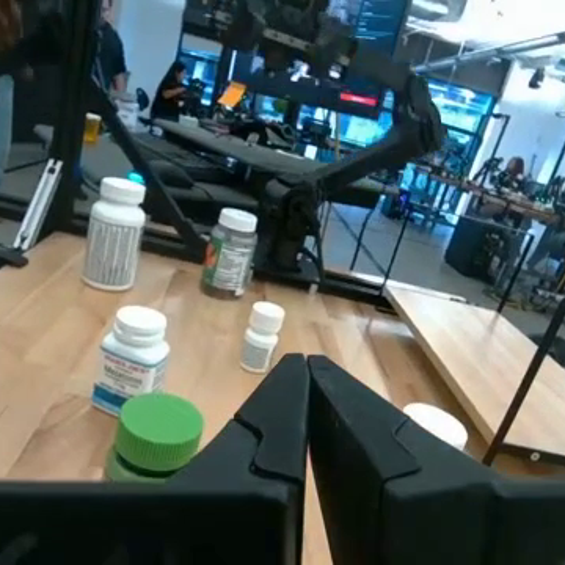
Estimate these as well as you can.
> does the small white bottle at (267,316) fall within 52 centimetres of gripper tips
Yes
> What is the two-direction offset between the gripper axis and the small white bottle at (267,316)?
Left: 0.5 centimetres and down: 15.2 centimetres
